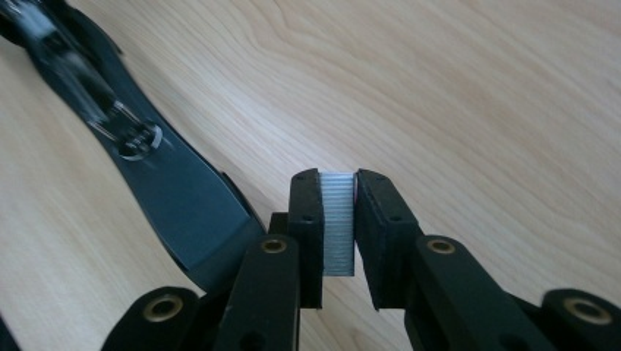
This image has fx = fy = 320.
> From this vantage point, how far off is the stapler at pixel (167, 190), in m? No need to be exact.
about 0.18 metres
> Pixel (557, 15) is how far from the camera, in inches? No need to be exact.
about 9 inches
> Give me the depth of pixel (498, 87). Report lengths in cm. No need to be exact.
about 21 centimetres
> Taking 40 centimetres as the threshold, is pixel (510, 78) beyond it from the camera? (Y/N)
N
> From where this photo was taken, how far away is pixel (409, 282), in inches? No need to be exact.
about 3 inches
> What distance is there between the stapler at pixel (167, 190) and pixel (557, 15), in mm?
about 288 millimetres
